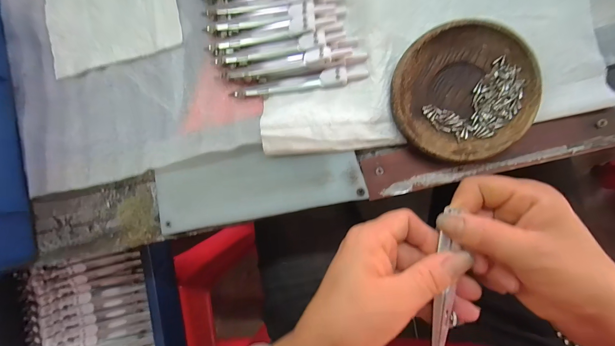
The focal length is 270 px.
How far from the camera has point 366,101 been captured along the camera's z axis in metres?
0.24

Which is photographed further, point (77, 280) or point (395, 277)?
point (77, 280)

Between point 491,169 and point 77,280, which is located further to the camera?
point 77,280

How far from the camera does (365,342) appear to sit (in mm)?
163

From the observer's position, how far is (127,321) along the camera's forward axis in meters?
0.41

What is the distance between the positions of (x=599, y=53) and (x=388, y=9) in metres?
0.17

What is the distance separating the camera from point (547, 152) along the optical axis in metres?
0.22

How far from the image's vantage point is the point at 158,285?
0.39 m

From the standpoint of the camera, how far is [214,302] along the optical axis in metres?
0.96

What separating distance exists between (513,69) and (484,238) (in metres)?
0.15

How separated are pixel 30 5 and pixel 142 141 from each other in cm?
20.6

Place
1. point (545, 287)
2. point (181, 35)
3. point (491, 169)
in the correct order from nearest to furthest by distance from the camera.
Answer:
point (545, 287) < point (491, 169) < point (181, 35)

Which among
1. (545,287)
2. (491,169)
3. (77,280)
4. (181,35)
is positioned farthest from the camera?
(77,280)

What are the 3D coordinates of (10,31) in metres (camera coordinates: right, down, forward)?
(-0.340, -0.162, 0.311)

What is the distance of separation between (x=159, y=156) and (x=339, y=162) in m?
0.17

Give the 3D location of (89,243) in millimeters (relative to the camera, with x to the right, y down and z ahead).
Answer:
(-231, 75, 289)

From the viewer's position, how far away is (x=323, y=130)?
0.780ft

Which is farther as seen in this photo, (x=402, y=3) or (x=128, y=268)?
(x=128, y=268)

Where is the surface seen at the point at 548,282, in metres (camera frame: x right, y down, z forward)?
(0.141, 0.064, 0.159)

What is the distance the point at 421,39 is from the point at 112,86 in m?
0.31

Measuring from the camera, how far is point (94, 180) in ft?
0.91

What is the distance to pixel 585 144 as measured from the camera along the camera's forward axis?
0.22m

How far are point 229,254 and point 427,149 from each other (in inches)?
19.72
